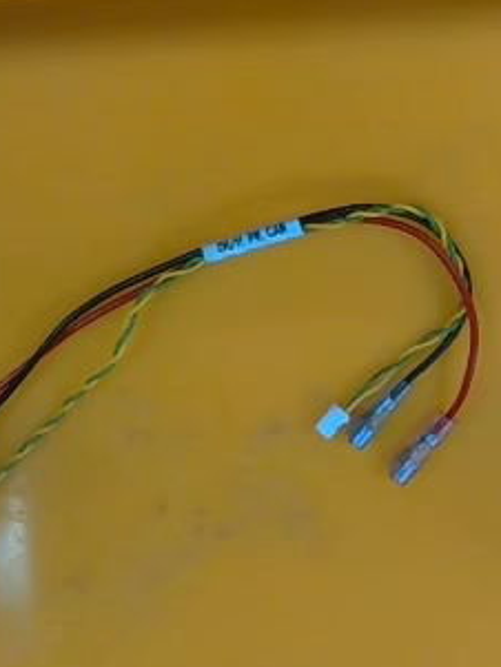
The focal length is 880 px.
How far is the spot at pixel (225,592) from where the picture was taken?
10.0 inches
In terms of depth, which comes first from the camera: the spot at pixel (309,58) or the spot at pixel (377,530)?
the spot at pixel (309,58)
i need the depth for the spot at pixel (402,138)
7.8 inches
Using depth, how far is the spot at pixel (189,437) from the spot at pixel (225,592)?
2.1 inches
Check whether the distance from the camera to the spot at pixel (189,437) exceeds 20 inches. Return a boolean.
false
